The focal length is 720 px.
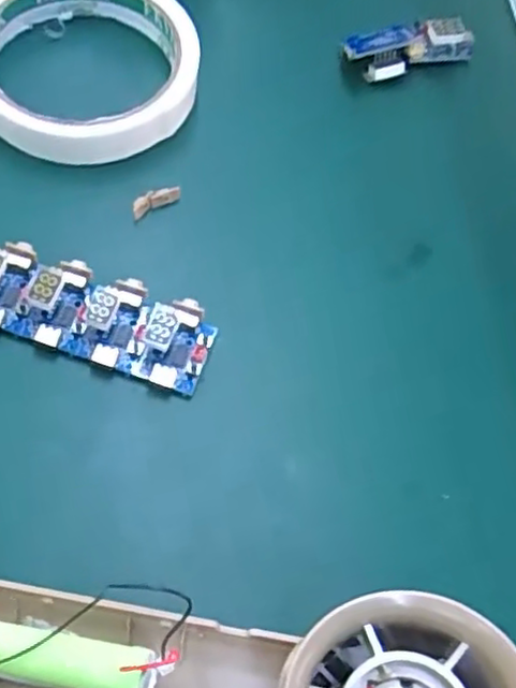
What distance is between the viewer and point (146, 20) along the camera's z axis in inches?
13.06

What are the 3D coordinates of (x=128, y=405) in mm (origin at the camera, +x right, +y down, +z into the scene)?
(-47, 22, 253)

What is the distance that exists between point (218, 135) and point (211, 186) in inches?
0.99

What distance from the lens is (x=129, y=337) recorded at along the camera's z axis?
0.258 meters

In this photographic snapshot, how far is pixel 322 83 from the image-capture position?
0.399 m

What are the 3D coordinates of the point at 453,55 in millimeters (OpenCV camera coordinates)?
(81, -120, 353)

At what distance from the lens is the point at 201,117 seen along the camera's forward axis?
408 millimetres

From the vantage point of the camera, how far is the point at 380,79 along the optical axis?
342 millimetres

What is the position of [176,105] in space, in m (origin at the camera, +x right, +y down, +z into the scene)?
(-0.034, -0.091, 0.302)

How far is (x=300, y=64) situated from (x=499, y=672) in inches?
12.62

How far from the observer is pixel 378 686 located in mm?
171

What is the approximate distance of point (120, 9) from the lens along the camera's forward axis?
0.335m

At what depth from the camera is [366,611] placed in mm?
173

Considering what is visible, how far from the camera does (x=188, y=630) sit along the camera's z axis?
0.192 m
